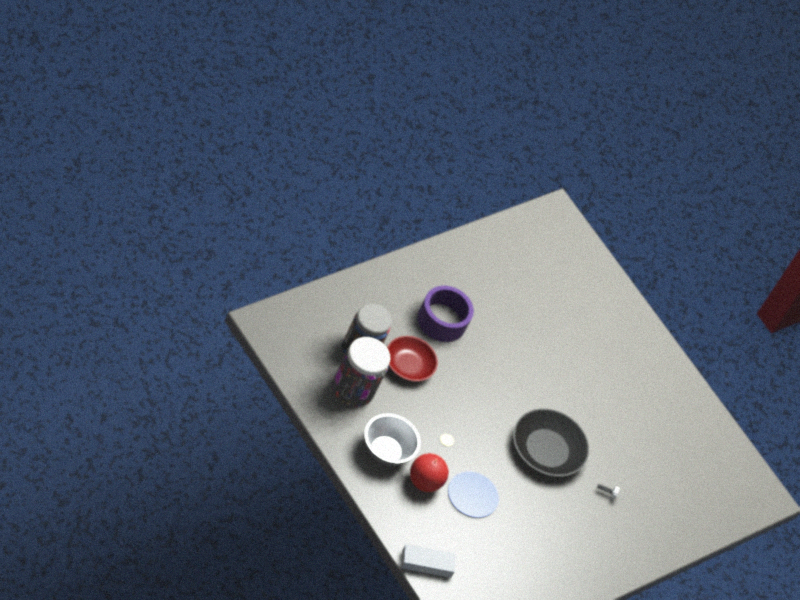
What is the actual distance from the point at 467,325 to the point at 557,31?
188.9cm

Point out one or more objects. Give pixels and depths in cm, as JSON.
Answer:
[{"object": "plate", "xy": [551, 442], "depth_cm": 502.8}]

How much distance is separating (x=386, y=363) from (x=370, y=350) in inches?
1.45

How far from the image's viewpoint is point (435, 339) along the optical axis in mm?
5092

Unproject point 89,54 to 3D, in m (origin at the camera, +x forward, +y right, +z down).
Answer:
(6.347, -0.709, -0.561)

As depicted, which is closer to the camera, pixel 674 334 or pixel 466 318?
pixel 466 318

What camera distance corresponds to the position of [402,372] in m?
5.023

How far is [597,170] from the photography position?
259.36 inches

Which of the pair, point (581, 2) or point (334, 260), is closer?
point (334, 260)

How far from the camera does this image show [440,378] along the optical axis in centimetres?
504.5

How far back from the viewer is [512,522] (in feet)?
16.093

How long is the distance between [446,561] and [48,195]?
5.528ft

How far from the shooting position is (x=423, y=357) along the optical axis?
5055 mm

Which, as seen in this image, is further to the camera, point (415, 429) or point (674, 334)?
point (674, 334)

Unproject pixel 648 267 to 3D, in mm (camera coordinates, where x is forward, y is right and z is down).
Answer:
(6456, 577, -76)

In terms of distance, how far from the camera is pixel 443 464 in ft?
15.948

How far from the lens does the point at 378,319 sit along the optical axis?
495.0 cm

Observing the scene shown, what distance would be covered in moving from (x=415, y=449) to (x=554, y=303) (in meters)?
0.494
